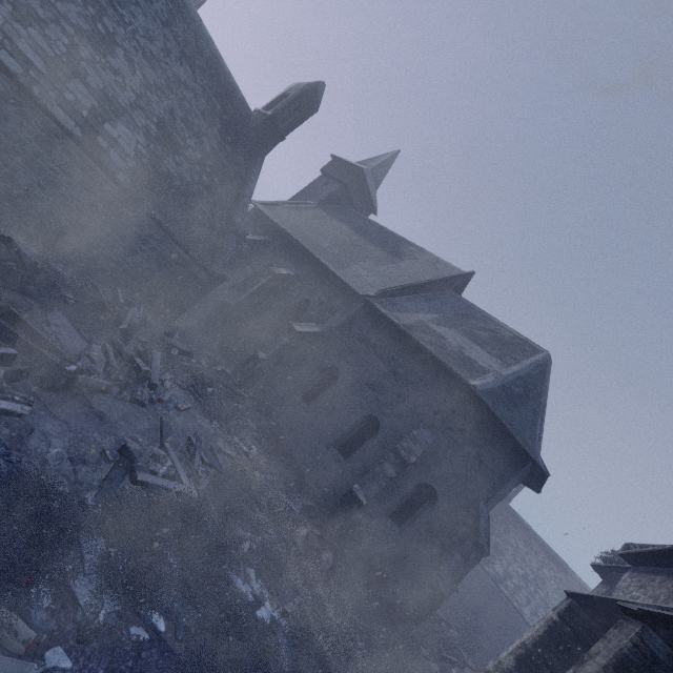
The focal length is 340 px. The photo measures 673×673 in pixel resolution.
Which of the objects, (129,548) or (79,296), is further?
(79,296)

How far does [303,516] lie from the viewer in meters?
10.3

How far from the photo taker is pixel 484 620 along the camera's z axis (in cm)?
2825

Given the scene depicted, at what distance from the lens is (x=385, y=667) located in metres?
8.43

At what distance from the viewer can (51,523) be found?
418cm

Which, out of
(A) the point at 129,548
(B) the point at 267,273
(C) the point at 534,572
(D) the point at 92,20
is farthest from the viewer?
(C) the point at 534,572

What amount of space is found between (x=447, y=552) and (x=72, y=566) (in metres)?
10.5

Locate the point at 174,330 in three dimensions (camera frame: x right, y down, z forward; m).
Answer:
(-6.87, -0.24, 14.23)

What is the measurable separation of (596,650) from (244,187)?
16.9 metres

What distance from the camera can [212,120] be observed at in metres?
13.8

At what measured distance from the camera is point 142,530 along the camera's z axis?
5.01 metres

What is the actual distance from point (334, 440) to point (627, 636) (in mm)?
10161

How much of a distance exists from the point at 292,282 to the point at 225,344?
4.75 m

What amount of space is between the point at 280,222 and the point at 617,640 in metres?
21.4

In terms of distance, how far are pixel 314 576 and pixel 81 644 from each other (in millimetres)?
5725

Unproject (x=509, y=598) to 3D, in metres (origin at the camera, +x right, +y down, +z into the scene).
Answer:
(14.51, 22.01, 28.23)

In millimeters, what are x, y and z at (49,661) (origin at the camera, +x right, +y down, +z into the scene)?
(-2869, 3259, 3369)

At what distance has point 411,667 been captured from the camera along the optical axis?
965 cm

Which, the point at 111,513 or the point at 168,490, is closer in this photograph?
the point at 111,513

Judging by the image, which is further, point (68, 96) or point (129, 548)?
point (68, 96)

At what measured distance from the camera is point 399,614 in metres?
10.5

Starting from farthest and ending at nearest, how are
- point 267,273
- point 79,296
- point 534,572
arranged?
1. point 534,572
2. point 267,273
3. point 79,296

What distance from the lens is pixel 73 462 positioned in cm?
523
